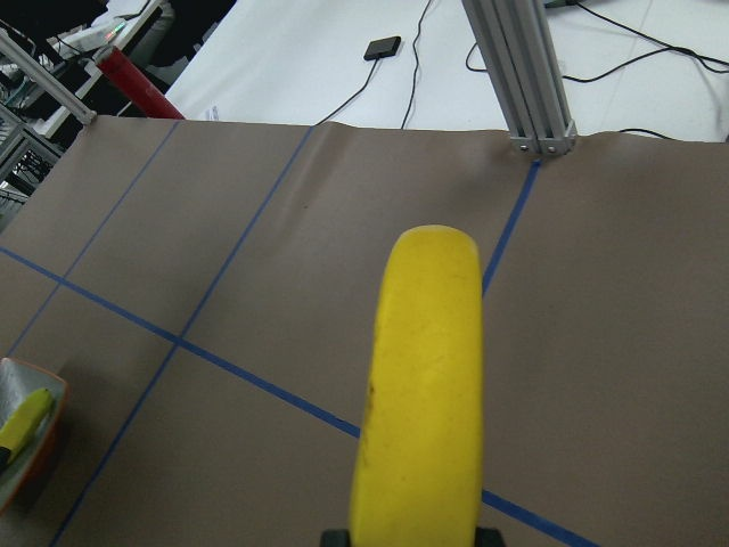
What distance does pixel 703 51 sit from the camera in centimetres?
69.2

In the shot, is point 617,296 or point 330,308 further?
point 330,308

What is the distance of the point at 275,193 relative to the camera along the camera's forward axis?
32.60 inches

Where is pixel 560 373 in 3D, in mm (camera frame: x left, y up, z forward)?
(-174, -90, 465)

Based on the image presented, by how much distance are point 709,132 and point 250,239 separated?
2.035 feet

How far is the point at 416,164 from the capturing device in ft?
2.300

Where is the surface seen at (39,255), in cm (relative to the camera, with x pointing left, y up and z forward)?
(70.5, 3.4, 113.5)

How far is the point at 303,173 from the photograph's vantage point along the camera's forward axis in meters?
0.816

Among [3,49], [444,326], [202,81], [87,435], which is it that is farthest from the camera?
[202,81]

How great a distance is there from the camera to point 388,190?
2.299 feet

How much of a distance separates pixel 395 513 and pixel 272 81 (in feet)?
4.212

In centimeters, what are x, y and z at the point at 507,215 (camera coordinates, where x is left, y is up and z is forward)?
(-15.8, 6.2, 58.4)

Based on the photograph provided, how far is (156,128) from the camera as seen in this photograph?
3.887 ft

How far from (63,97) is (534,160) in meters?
1.141

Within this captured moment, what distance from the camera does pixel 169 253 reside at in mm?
884

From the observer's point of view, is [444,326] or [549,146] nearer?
[444,326]

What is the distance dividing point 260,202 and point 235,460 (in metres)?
0.407

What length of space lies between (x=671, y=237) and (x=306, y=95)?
873 mm

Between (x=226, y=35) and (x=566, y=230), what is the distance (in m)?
1.388

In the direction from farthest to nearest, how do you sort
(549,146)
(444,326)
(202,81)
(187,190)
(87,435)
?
(202,81), (187,190), (87,435), (549,146), (444,326)

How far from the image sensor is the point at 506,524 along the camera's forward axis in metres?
0.422

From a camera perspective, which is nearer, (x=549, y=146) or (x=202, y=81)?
(x=549, y=146)

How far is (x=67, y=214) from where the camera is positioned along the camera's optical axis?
3.848 ft
